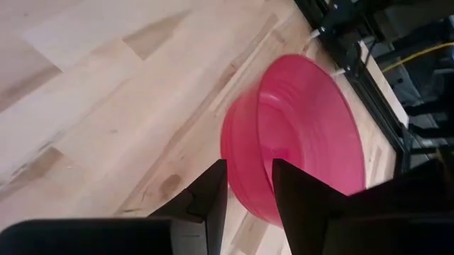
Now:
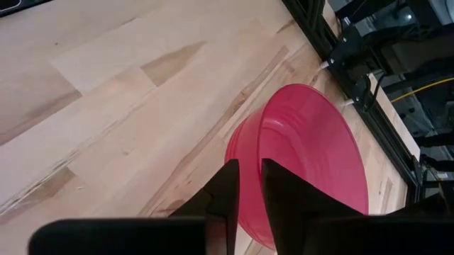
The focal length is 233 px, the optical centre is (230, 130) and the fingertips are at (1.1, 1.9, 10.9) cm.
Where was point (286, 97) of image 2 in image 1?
[280, 69]
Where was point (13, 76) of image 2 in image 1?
out of view
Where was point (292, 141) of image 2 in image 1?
[288, 115]
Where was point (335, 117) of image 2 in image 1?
[330, 88]
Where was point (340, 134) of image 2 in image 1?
[335, 105]
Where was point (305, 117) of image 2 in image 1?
[300, 90]
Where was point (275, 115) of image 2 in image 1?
[270, 89]
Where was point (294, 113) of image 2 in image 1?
[289, 86]
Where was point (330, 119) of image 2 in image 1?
[325, 90]
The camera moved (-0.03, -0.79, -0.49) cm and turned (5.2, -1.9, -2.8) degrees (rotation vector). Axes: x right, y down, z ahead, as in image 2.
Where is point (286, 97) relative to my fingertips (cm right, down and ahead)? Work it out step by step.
Same point in image 1: (280, 69)
Lens distortion: small, but the parallax is too slight for a reliable depth
Estimated depth ≈ 17.2 cm
Right of the camera = (x − centre x) × depth / focal length = (286 − 230) × 17.2 / 233 = 4.1 cm
Down from the camera = (y − centre y) × depth / focal length = (97 − 130) × 17.2 / 233 = -2.4 cm
From the fingertips = (right, down, depth) − fingertips = (4.1, -2.4, 17.2) − (1.1, 1.9, 10.9) = (3.0, -4.3, 6.3) cm
Would closing now pinch that exact spot? no
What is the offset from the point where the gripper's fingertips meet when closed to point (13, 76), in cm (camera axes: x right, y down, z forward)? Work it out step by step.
Same point in image 1: out of view, so can't triangulate
Estimated depth ≈ 20.5 cm
Right of the camera ≈ -19.3 cm
Down from the camera ≈ -4.8 cm
From the fingertips = (right, down, depth) − fingertips = (-19.3, -4.8, 20.5) − (1.1, 1.9, 10.9) = (-20.4, -6.7, 9.6) cm
Would closing now pinch that exact spot? no
